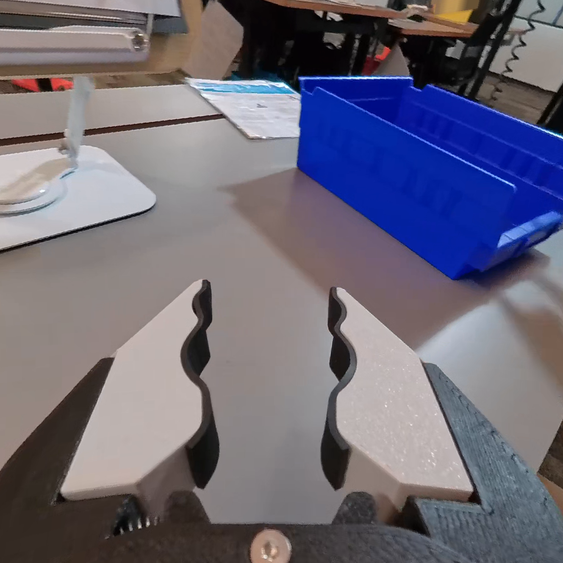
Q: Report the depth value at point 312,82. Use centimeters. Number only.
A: 43.8
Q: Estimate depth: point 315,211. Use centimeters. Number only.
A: 41.3
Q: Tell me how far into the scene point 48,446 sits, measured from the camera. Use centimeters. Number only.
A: 6.5
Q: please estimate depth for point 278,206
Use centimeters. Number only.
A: 40.7
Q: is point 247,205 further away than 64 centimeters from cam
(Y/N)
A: N
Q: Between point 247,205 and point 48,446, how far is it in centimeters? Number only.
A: 35.3
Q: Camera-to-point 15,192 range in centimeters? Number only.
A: 32.4
